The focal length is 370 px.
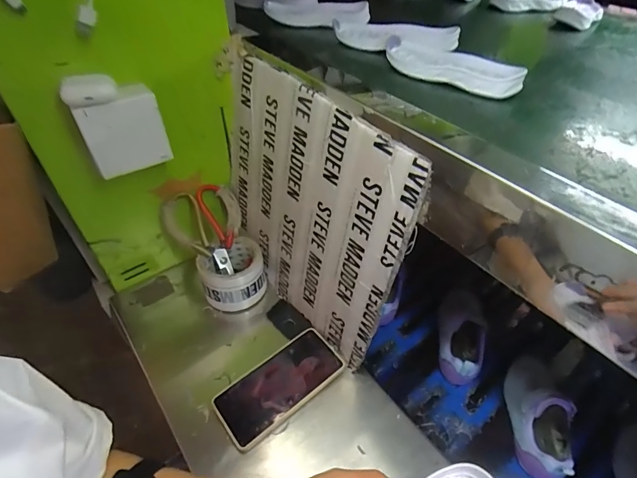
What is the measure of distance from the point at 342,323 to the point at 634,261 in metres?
0.484

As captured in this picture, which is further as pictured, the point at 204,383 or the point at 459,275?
the point at 204,383

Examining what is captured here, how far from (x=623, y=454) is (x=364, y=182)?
0.488 metres

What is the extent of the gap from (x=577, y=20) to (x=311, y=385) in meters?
0.748

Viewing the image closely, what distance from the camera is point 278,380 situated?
49.8 centimetres

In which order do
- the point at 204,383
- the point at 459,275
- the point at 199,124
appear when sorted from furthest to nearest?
the point at 204,383, the point at 459,275, the point at 199,124

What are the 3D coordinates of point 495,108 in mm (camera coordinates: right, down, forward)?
(194, -142, 400)

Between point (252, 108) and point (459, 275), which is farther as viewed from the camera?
point (459, 275)

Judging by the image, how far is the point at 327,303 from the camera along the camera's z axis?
1.708ft

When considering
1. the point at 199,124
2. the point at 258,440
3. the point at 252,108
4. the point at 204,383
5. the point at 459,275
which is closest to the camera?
the point at 258,440

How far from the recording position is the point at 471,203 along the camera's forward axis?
315mm

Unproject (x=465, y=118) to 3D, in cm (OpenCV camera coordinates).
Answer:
(15.6, -12.8, 39.0)

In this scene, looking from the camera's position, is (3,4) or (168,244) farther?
(168,244)

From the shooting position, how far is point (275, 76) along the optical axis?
0.464 metres

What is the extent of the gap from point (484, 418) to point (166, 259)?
1.832 ft

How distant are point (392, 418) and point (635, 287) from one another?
1.091 feet

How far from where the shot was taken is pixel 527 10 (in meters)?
0.712

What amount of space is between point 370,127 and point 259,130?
0.700 ft

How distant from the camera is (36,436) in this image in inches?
9.71

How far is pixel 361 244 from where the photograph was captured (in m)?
0.418

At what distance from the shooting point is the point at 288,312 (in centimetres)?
59.3

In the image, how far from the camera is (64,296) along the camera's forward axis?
2.222 ft

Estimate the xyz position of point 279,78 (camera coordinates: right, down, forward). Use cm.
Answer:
(-4.7, -19.5, 45.7)
